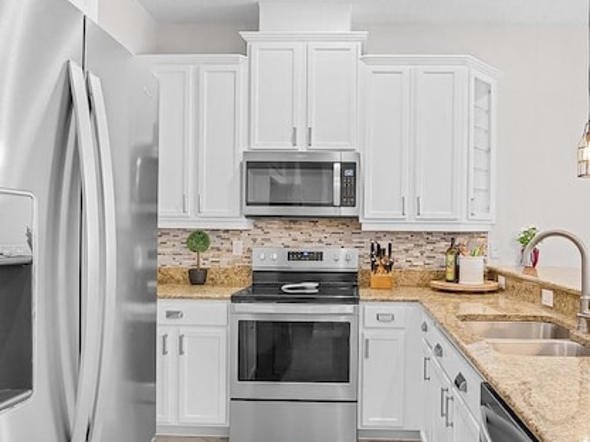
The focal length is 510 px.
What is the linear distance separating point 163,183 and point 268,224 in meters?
0.75

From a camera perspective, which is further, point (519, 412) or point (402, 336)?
point (402, 336)

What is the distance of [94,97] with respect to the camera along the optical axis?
1.07 m

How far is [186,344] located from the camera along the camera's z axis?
120 inches

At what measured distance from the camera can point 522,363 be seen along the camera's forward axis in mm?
1405

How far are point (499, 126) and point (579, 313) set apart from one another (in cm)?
213

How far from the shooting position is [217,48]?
3822 millimetres

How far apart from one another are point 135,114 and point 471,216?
2.46 meters

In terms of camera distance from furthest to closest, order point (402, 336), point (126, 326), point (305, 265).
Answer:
point (305, 265) → point (402, 336) → point (126, 326)

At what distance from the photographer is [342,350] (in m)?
2.92

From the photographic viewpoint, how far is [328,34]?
3234 mm

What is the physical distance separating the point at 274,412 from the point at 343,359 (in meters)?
0.50

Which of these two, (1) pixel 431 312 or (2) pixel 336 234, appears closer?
(1) pixel 431 312

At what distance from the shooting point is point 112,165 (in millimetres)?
1219

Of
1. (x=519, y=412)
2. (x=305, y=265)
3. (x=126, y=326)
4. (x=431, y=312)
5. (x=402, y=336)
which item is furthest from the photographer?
(x=305, y=265)

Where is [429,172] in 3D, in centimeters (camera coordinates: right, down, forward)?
(88, -32, 324)

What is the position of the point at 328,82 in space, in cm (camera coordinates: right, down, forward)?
(22, -88, 326)

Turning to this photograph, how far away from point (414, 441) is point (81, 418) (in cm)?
244

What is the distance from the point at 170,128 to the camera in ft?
11.1

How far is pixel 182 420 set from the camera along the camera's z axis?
306cm

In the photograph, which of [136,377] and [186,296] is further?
[186,296]

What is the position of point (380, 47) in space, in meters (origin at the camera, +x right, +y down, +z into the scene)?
(0.63, -1.26, 3.65)

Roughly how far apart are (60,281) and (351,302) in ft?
6.92
